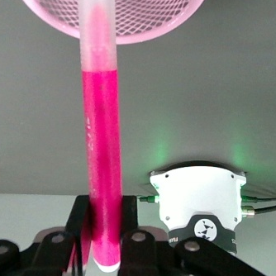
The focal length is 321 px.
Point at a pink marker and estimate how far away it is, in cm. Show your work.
Location: (101, 121)
Edge pixels: (85, 126), (118, 125)
Span in pixels = √((118 − 85)² + (126 − 125)²) = 33 px
Real span ≈ 1.4 cm
Distance = focal length × real span ÷ span in pixels = 321 × 1.4 ÷ 33 = 13.6 cm
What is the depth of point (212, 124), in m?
0.458
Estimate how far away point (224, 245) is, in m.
0.522
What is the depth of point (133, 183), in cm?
72.1
